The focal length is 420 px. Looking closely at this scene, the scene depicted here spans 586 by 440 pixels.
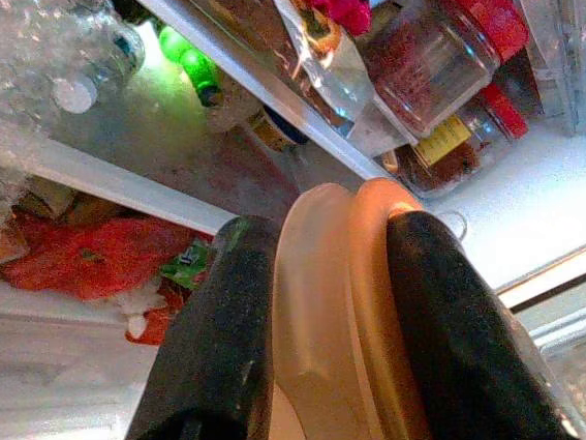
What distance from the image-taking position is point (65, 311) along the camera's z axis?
476 millimetres

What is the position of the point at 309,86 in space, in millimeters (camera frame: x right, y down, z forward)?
(10, -80, 249)

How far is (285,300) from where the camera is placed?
8.1 cm

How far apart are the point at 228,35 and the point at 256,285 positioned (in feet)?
0.625

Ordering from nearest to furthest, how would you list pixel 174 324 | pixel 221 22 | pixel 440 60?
pixel 174 324 → pixel 221 22 → pixel 440 60

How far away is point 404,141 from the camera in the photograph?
399mm

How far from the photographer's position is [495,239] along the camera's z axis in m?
0.508

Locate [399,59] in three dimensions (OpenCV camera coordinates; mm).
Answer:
(87, -131, 339)

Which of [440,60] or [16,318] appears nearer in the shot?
[440,60]

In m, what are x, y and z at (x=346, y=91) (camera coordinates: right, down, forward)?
(0.035, -0.084, 0.271)

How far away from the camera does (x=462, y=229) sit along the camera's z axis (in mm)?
530

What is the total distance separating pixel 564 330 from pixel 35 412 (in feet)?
2.428

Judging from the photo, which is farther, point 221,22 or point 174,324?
point 221,22

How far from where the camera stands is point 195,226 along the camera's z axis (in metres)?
0.412

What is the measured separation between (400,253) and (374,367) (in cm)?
2.2

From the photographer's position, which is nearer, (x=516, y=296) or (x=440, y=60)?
(x=440, y=60)

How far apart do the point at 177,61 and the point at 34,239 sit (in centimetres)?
29.5

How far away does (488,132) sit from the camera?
0.461 metres

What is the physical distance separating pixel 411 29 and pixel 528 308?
0.338 meters

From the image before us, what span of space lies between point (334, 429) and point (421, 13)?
1.112 feet

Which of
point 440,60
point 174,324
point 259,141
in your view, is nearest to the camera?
point 174,324

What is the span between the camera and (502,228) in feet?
1.659

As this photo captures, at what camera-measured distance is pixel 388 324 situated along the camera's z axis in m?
0.071
